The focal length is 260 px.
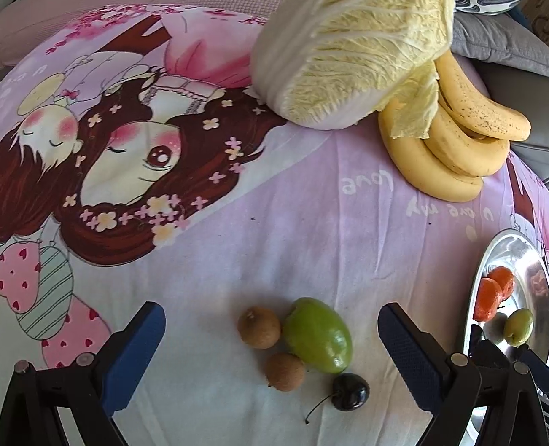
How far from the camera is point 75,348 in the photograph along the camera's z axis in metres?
0.120

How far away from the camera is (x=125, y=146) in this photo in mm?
176

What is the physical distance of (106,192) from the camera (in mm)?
163

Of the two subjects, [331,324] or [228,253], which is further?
[228,253]

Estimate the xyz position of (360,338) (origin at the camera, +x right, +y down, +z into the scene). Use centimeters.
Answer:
(6.0, 8.0, 16.0)

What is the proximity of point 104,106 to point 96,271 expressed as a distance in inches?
5.75

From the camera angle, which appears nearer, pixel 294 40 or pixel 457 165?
pixel 294 40

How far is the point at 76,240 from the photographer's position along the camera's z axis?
146 millimetres

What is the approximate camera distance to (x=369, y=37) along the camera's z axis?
104 millimetres

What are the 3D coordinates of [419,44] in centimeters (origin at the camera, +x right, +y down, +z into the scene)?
(8.0, -9.9, 10.0)

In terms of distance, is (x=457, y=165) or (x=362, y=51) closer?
(x=362, y=51)

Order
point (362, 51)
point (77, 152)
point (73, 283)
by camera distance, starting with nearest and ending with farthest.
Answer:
point (362, 51) < point (73, 283) < point (77, 152)

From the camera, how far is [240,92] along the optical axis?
0.718 feet

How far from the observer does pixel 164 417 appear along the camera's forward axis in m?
0.117

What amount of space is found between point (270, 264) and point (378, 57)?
0.474 feet

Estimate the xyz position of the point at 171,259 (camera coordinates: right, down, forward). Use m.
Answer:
(-0.066, 0.023, 0.156)

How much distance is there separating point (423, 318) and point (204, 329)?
16.5 cm

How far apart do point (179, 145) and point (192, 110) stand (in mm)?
39

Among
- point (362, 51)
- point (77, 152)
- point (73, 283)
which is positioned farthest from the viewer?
point (77, 152)

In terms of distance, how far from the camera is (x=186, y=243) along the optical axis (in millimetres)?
161

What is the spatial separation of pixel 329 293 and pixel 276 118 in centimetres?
14.9

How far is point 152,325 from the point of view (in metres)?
0.093

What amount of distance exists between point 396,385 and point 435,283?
0.295 ft
